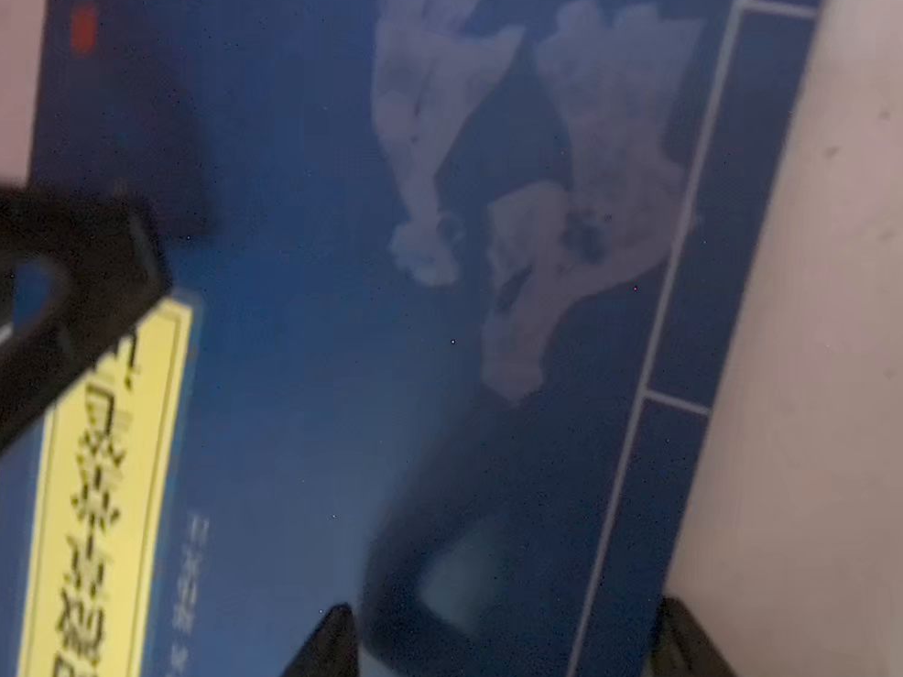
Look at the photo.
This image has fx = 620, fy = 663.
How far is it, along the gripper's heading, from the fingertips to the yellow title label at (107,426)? The yellow title label at (107,426): 3.6 centimeters.
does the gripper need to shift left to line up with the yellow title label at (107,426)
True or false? True
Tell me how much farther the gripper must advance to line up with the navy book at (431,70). I'd say 3.7 centimeters.
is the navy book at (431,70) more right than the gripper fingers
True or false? False
